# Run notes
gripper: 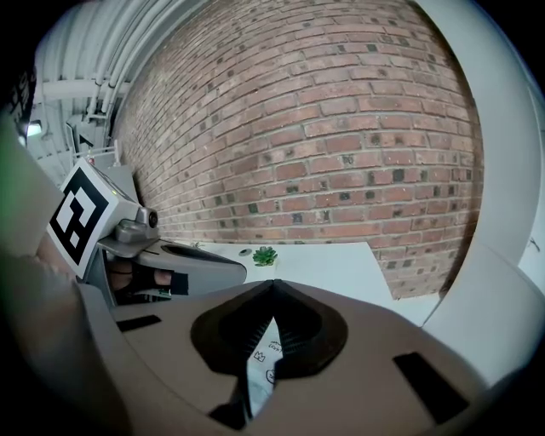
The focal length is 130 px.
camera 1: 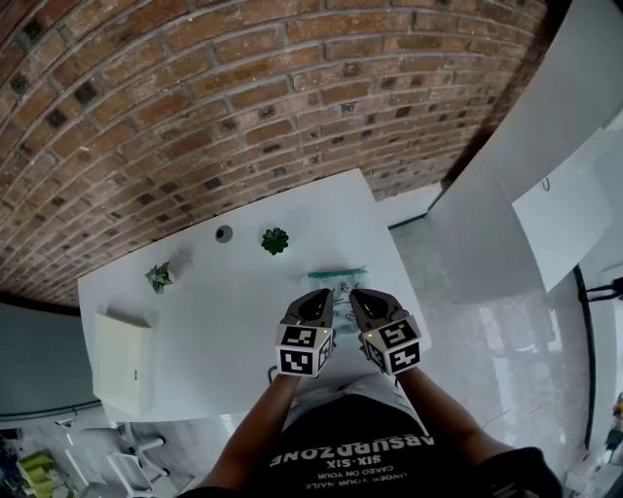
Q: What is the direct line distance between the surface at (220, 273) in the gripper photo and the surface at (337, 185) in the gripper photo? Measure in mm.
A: 413
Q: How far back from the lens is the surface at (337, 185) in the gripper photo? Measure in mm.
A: 386
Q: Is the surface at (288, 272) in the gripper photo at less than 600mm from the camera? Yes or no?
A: yes
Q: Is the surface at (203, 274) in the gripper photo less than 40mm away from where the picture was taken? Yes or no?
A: no
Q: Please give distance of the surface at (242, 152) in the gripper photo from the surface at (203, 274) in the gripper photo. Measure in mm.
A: 477
